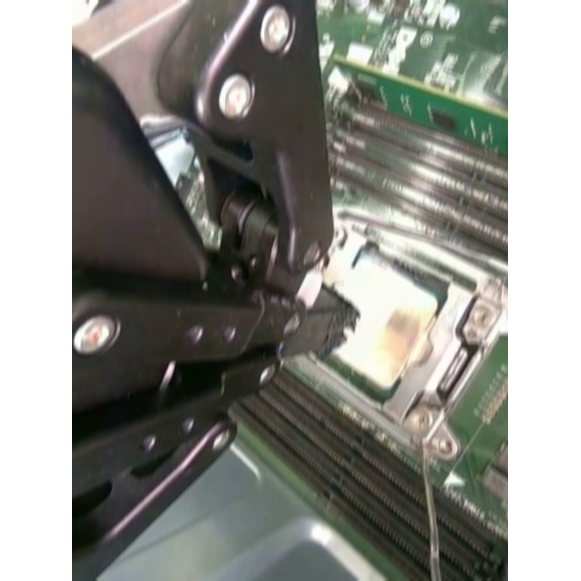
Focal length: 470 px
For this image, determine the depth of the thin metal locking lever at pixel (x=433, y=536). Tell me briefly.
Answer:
I'd say 7.0 in.
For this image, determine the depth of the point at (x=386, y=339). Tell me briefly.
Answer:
Depth: 7.4 in.
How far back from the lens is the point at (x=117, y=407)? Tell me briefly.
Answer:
The depth is 3.2 in.
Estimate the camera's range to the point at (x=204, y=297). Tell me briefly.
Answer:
About 3.2 in.
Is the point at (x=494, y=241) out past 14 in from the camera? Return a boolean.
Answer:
False
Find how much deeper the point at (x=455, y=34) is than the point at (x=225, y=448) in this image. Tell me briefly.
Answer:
Estimated 2.2 in.
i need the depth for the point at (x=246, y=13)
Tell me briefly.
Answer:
Roughly 2.5 in from the viewpoint.
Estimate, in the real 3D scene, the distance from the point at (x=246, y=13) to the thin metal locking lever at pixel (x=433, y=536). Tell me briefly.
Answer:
They're about 7.3 in apart.
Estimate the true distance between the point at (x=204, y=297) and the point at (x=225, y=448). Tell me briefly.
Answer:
2.3 in
